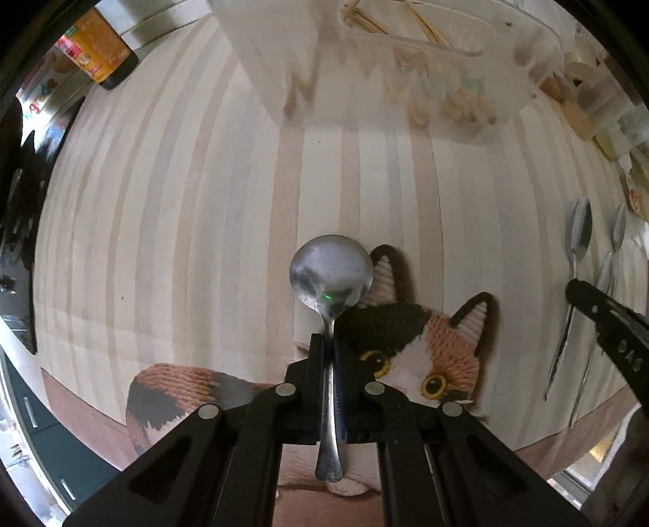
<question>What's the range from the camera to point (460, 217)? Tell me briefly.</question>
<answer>Relative to the camera, point (460, 217) sits at a depth of 13.5 centimeters.</answer>
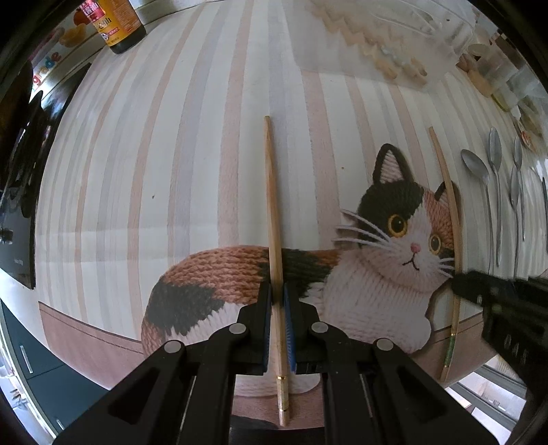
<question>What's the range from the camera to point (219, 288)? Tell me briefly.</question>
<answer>Relative to the camera, point (219, 288) sits at a depth of 12.5 centimeters.</answer>
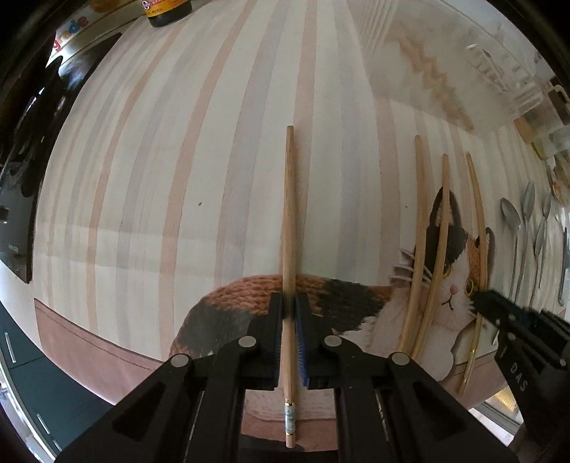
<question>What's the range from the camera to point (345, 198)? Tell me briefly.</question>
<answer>Relative to the camera, point (345, 198) sits at a depth of 13.2 centimeters.</answer>
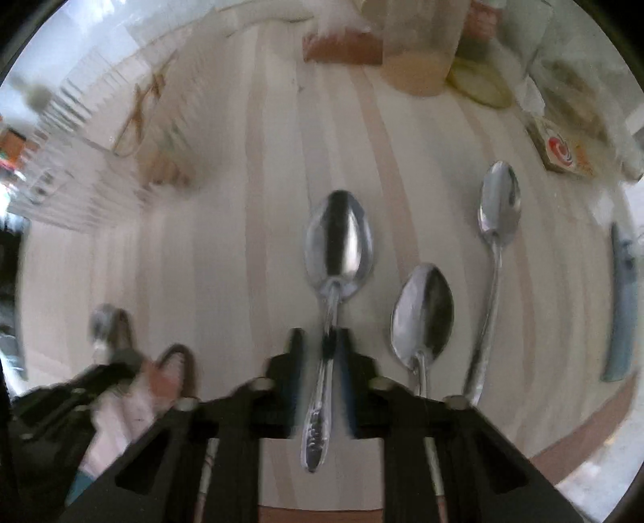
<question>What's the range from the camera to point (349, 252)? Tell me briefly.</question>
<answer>Relative to the camera, point (349, 252) sits at a depth of 11.9 centimeters.</answer>
